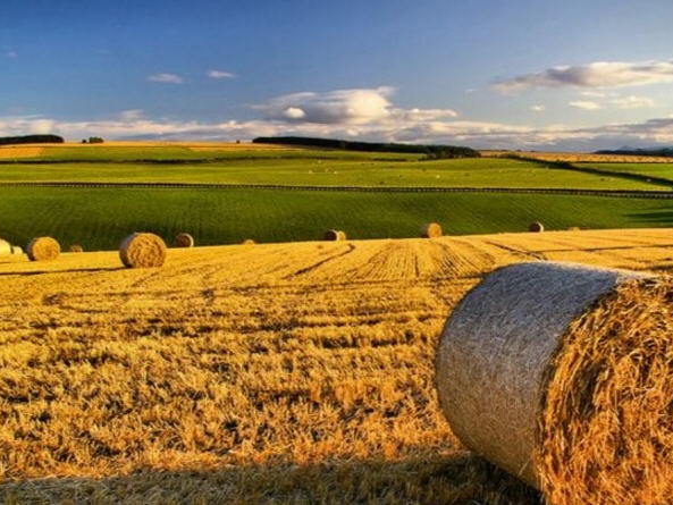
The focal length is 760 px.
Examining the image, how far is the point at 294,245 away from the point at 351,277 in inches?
556

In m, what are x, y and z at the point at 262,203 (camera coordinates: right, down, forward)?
(-5.44, -3.61, 56.10)

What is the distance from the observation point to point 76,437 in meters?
7.01

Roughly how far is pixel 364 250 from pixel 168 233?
2164 centimetres

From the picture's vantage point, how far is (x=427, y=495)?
5.46 meters

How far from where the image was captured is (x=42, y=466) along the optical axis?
247 inches

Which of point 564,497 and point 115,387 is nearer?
point 564,497

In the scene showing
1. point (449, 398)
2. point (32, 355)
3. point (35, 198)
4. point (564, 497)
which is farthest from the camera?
point (35, 198)

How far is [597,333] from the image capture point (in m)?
5.19

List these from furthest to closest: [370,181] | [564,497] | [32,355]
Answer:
[370,181]
[32,355]
[564,497]

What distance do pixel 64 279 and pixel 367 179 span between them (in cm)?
5555

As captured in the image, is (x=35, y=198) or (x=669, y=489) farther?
(x=35, y=198)

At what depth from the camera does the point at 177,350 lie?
10.3 metres

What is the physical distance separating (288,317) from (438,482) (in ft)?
23.8

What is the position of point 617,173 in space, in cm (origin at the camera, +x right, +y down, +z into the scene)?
(2942, -831, 7807)

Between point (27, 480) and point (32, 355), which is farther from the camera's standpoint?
point (32, 355)

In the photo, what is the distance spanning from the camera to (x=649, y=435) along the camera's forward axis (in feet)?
17.8

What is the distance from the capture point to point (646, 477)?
17.7 ft

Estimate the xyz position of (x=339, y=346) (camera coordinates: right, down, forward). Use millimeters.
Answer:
(49, 1308, 10505)

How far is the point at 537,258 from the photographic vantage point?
2198cm

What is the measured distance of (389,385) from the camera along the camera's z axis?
8.33 metres

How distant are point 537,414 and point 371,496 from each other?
1368mm

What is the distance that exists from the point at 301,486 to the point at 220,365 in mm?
4037
